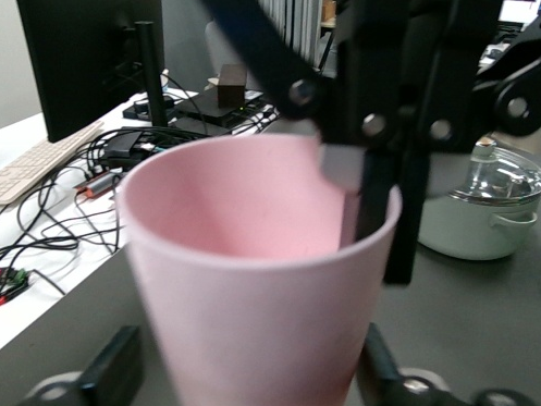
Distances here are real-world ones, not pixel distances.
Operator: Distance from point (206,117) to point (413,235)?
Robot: 44.5 inches
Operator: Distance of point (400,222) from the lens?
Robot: 4.5 inches
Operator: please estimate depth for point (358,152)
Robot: 4.2 inches
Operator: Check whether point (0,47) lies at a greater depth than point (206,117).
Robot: yes
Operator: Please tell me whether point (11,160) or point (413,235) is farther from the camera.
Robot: point (11,160)
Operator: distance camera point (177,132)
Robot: 41.0 inches
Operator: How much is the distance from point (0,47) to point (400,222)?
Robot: 105.2 inches
